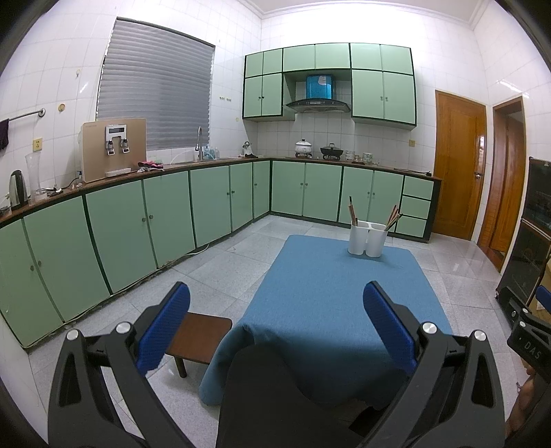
farther from camera: the sink tap at (199, 143) than the dark wooden counter at (206, 164)? (Y/N) Y
Quick one: depth of the spot at (217, 249)? Use meters. 1.94
Need depth of the spot at (402, 164) from the camera. Use meters. 2.44
Estimate depth: the spot at (300, 84). Use meters. 2.67
What's the extra depth of the spot at (272, 111) beyond the spot at (221, 240)? Use meters. 0.47
Estimate the distance that separates the dark wooden counter at (206, 164) and the sink tap at (199, 143). Use meters. 0.60
Estimate the camera's range to the spot at (416, 92). Use meters. 1.98
